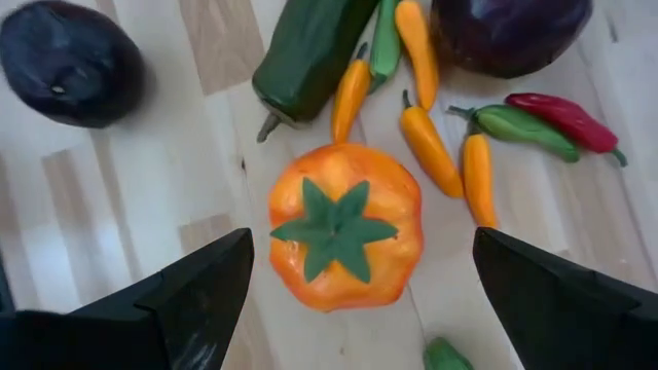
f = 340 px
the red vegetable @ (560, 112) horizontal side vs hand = Right.
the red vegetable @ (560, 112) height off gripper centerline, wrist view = 3.2 cm up.
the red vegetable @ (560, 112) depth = 16.7 cm.
